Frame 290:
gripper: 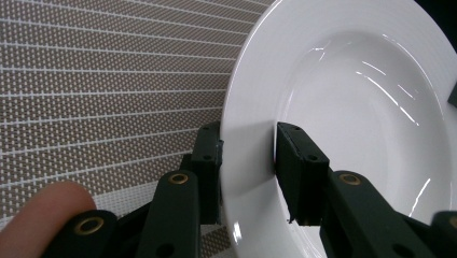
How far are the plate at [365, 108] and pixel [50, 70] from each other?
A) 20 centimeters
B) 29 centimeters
A)
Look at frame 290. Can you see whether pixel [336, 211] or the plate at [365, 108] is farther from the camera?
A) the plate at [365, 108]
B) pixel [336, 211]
A)
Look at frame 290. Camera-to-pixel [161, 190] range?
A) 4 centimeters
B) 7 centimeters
B)
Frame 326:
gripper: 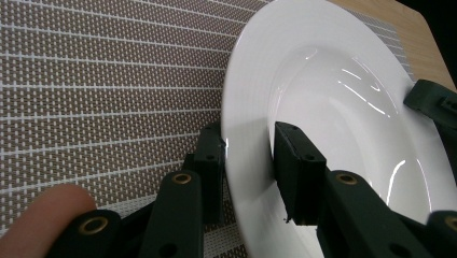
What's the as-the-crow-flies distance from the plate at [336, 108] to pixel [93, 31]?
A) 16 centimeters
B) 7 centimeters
A)
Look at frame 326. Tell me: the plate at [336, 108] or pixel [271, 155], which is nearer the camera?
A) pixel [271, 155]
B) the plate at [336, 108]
A)
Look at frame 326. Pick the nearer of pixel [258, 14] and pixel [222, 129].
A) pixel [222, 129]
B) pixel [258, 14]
A)
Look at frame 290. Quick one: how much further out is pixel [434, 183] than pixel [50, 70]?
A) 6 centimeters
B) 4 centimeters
A)
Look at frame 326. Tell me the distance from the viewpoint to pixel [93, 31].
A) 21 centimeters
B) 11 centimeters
B)
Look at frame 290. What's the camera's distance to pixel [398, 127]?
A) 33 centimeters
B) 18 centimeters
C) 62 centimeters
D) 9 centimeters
B)
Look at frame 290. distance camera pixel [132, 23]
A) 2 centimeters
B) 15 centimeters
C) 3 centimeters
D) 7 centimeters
B)
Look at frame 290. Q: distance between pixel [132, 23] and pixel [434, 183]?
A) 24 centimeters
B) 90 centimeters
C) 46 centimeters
A)
